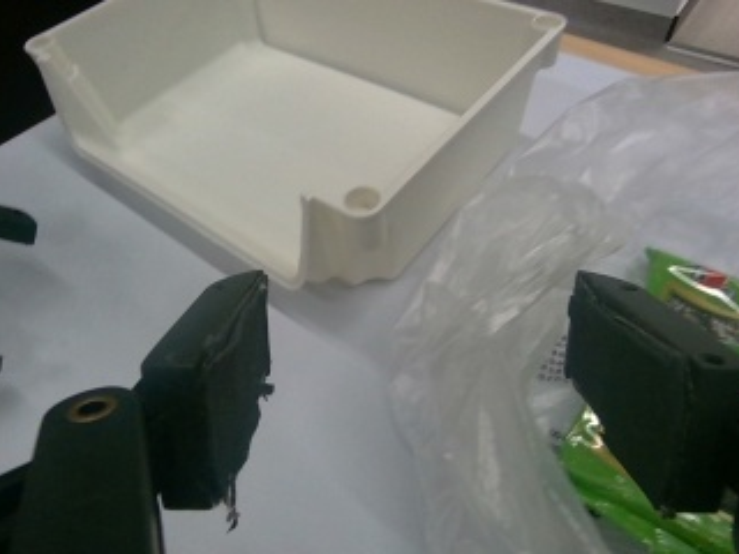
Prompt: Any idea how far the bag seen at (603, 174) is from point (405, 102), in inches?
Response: ~6.8 in.

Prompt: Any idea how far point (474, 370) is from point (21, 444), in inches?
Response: ~9.2 in.

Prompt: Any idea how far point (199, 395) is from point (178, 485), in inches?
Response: ~0.6 in.

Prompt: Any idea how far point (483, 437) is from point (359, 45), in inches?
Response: ~12.8 in.

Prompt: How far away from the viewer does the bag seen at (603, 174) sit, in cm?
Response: ~26.2 cm.

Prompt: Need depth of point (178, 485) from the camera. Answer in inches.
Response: ~2.8 in.

